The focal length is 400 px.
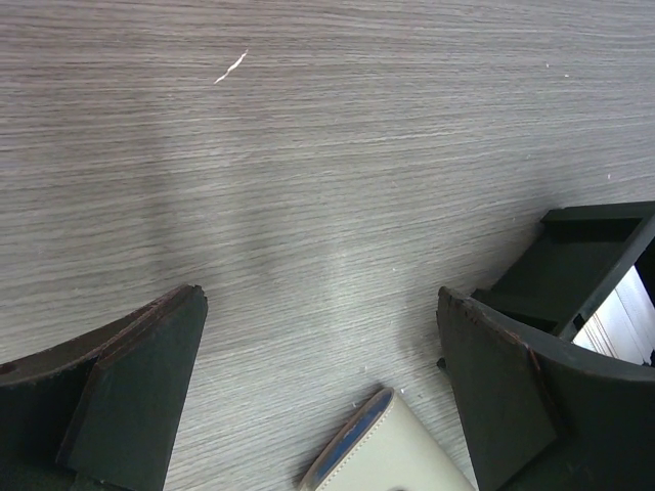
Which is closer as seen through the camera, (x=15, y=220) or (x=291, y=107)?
(x=15, y=220)

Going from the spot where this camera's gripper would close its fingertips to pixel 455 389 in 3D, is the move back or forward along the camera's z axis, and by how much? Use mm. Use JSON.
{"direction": "back", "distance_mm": 20}

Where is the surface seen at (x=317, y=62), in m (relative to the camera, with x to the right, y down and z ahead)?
(-0.006, -0.104, 0.226)

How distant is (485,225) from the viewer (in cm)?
27.8

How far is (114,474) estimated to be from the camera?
0.085 metres

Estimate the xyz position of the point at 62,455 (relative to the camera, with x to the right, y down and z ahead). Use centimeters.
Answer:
(-4.6, 3.6, 6.9)

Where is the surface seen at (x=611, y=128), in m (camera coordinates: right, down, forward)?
(0.235, -0.099, 0.330)

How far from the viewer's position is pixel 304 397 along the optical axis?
0.229m

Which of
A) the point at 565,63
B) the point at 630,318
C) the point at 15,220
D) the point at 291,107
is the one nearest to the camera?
the point at 15,220

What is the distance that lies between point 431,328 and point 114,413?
211mm

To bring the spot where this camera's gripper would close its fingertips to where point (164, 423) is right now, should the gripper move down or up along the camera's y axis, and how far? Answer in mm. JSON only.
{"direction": "down", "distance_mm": 31}

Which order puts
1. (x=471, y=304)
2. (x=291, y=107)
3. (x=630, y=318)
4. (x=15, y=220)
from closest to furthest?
(x=471, y=304) → (x=15, y=220) → (x=291, y=107) → (x=630, y=318)

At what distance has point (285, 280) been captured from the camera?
0.729 ft

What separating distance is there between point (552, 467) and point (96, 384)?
0.091 m

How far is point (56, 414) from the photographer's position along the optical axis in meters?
0.067

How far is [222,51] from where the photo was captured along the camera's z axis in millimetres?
205

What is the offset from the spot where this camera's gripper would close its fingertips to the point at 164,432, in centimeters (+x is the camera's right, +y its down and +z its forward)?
(-4.3, 3.4, -3.7)

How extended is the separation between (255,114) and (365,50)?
0.081 m

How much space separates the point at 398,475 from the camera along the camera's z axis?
232mm

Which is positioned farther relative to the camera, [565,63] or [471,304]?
[565,63]

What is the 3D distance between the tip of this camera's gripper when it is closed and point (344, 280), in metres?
0.088

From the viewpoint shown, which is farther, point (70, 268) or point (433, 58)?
point (433, 58)

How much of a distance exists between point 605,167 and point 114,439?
38.2 cm

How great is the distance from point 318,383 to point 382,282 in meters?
0.070

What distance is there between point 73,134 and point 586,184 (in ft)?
1.155

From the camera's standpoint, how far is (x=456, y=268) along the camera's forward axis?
0.269 m

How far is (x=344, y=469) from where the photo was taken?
218 mm
